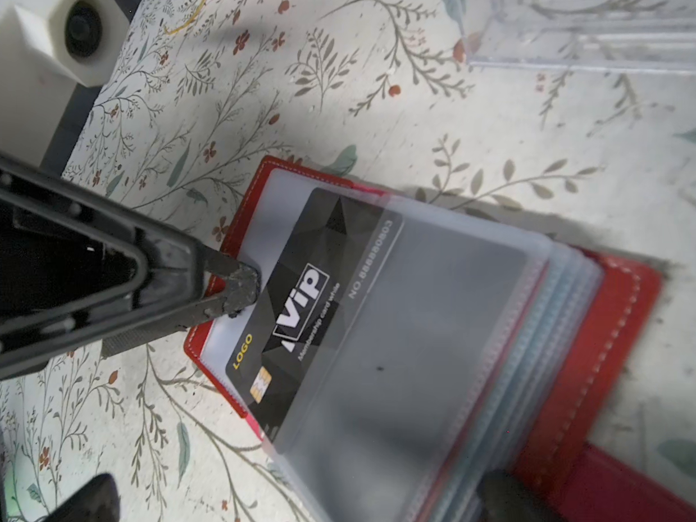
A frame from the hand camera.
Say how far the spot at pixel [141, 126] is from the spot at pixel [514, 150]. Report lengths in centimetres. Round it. About 32 cm.
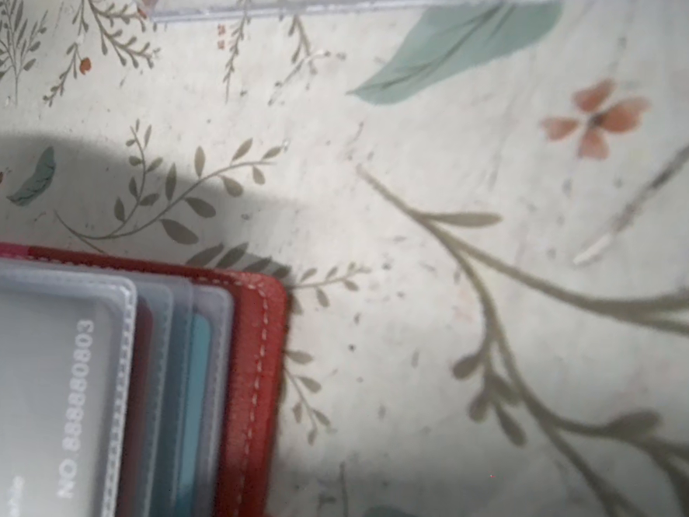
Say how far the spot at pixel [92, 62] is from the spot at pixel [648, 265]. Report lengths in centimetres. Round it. About 14 cm.
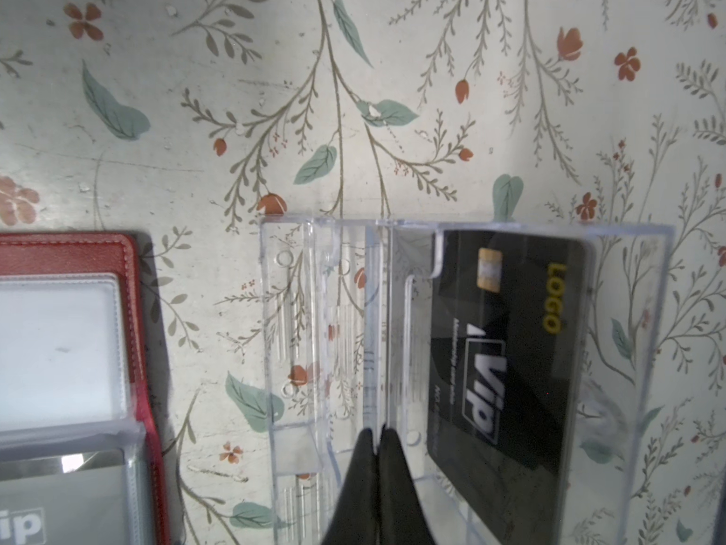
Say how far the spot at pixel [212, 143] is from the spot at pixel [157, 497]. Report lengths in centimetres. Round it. About 15 cm.
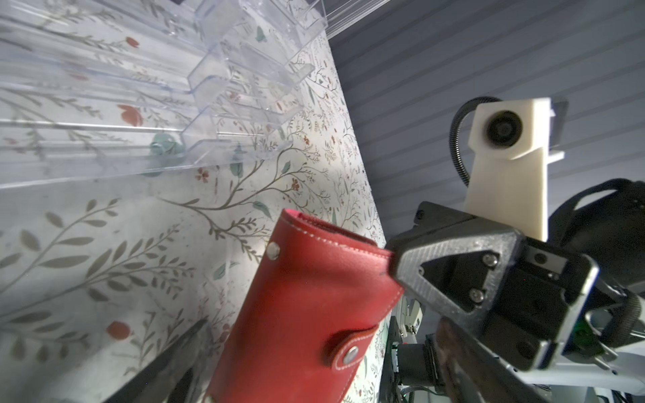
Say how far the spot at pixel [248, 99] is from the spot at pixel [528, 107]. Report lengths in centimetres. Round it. About 22 cm.
